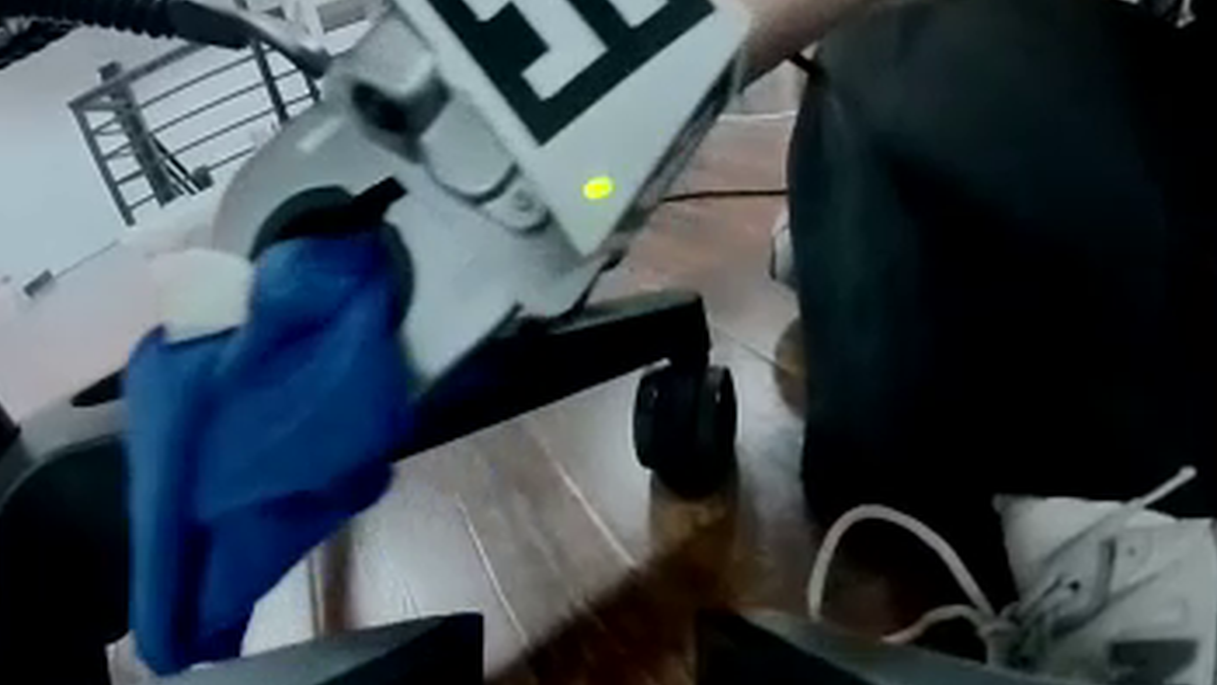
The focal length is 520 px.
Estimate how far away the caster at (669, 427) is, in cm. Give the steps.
Actual size: about 4.8 cm
Edges: (634, 427), (735, 427)
Size in the image = 735 - 634 = 101 px
Depth = focal length * actual size / size in the image = 520 * 4.8 / 101 = 24.7 cm
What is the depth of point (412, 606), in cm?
24.9
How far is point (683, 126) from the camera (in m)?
0.110
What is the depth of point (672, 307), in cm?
23.1
